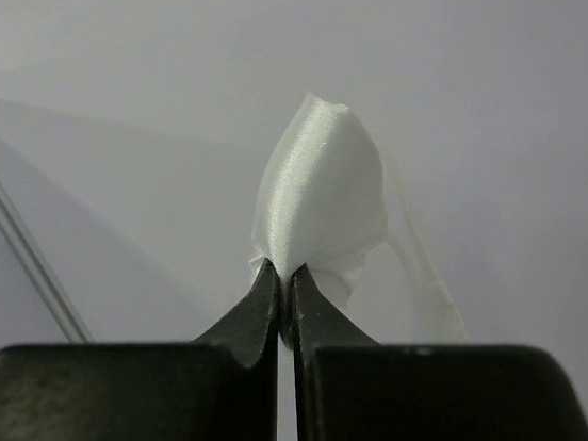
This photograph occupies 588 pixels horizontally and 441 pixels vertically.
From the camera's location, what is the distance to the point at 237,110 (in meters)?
0.351

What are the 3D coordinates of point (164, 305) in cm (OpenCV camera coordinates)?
(-16.9, 11.0, 54.2)

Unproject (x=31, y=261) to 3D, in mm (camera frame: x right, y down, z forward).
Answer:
(-448, 70, 703)

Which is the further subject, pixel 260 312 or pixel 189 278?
pixel 189 278

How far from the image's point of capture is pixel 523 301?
269mm

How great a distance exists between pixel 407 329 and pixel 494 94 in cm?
18.8

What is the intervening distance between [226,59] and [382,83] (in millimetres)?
139

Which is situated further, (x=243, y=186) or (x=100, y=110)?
(x=100, y=110)

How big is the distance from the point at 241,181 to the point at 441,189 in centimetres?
17.6

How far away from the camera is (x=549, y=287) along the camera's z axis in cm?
25.7

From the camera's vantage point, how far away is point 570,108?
22.2cm

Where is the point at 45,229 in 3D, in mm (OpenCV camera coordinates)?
(-403, 15, 668)

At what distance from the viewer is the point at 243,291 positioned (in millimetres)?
437

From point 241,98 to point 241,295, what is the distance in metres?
0.206

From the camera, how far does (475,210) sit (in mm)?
270

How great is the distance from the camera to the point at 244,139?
1.173 ft

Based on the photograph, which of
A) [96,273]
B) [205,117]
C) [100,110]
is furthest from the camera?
[96,273]

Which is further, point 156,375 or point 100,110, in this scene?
point 100,110

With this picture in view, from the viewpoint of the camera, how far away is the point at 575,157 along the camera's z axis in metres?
0.229

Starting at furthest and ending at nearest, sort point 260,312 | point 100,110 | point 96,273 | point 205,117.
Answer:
1. point 96,273
2. point 100,110
3. point 205,117
4. point 260,312

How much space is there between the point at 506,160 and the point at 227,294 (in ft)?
1.015

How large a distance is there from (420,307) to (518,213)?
0.103 metres

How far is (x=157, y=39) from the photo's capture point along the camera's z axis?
37.7cm
